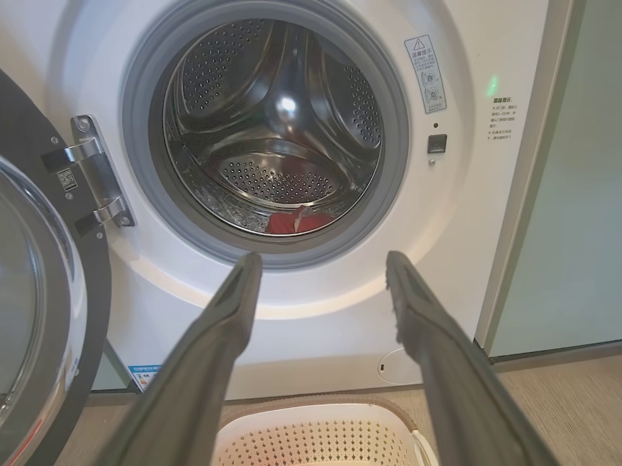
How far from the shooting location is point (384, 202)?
0.407m

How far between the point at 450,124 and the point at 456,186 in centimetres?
7.5

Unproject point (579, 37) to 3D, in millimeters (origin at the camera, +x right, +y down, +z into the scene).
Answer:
(277, -203, 294)

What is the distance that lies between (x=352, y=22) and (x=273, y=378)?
0.542 m

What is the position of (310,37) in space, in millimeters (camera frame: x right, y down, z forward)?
(-1, -202, 321)

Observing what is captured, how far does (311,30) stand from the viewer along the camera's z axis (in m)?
0.317

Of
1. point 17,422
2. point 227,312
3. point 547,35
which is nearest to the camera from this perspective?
point 227,312

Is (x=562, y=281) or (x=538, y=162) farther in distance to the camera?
(x=562, y=281)

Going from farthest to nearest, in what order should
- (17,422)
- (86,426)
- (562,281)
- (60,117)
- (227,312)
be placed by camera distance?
1. (86,426)
2. (562,281)
3. (60,117)
4. (17,422)
5. (227,312)

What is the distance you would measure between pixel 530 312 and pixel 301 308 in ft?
1.221

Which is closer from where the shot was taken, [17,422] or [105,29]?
[17,422]

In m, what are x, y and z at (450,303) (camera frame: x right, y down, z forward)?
(0.212, 0.108, 0.476)

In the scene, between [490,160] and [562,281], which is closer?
[490,160]

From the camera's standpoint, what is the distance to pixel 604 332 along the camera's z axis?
533 mm

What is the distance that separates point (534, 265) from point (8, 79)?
64.4 centimetres

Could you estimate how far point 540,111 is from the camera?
0.333 m

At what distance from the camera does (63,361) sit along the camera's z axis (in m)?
0.271

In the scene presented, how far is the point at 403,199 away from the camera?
0.406m

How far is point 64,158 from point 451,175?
43.0cm

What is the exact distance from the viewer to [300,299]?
0.490 metres

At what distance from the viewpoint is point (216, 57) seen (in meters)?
0.333

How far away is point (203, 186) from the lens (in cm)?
42.4
